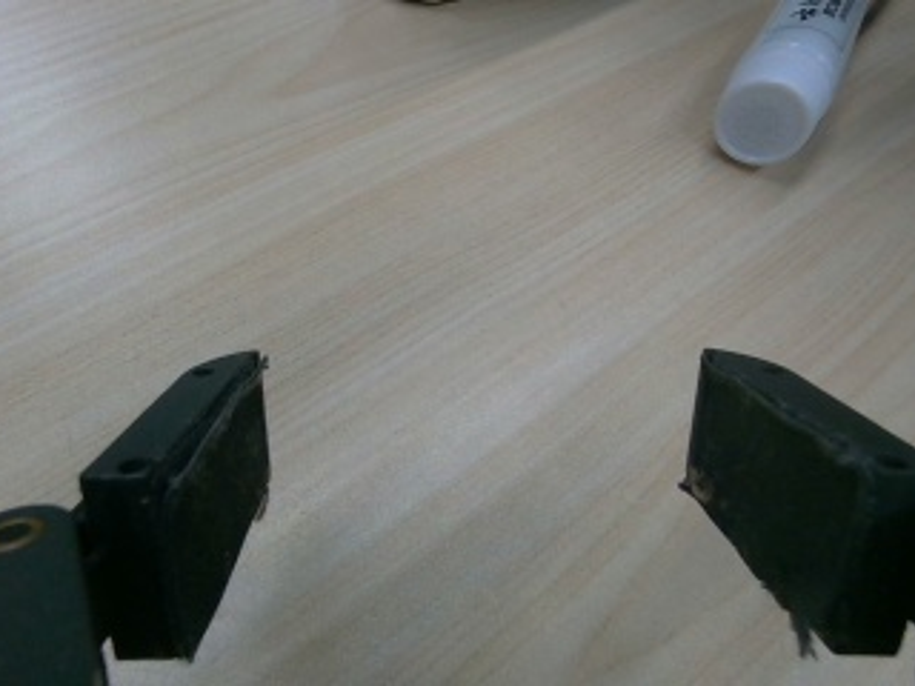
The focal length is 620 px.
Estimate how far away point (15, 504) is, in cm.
12.3
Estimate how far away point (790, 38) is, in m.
0.181
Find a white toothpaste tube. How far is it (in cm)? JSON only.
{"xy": [782, 84], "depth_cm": 17.0}
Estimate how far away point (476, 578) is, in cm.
12.1
